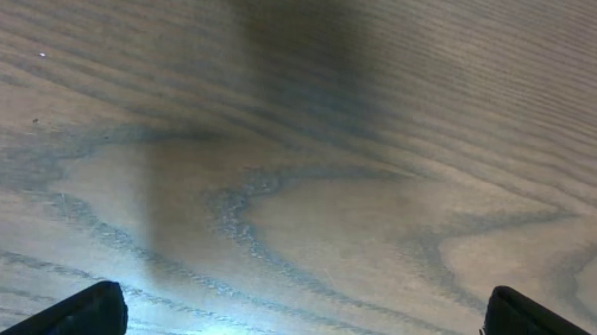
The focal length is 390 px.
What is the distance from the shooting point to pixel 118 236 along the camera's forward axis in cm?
18.1

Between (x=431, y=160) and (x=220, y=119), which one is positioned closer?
(x=220, y=119)

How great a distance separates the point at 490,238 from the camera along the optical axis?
0.221 m

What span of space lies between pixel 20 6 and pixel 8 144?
0.211 feet

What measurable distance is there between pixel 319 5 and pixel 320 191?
0.329 ft

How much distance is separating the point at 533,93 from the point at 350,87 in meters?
0.117

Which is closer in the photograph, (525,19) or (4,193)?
(4,193)

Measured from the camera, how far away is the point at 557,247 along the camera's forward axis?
230 millimetres

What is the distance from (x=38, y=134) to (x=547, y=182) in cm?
27.7

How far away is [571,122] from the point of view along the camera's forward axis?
0.237m

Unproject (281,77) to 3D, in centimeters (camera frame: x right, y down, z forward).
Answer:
(-0.9, -4.7, 20.1)

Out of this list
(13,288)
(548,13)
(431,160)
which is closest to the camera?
(13,288)

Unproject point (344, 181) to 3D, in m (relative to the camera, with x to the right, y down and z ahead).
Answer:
(0.024, 0.007, 0.205)

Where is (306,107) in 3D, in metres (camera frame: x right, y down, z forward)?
(0.004, -0.031, 0.203)

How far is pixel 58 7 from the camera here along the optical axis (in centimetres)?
18.2

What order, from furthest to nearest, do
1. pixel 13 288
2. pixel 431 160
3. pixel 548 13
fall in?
pixel 548 13, pixel 431 160, pixel 13 288

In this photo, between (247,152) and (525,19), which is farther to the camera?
(525,19)

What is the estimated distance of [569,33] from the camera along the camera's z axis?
0.241 metres

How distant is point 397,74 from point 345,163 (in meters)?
0.059

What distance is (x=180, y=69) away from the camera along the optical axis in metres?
0.191

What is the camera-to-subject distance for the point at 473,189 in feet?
0.723

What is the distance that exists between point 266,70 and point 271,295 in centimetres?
11.5

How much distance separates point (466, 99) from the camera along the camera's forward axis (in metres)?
0.223
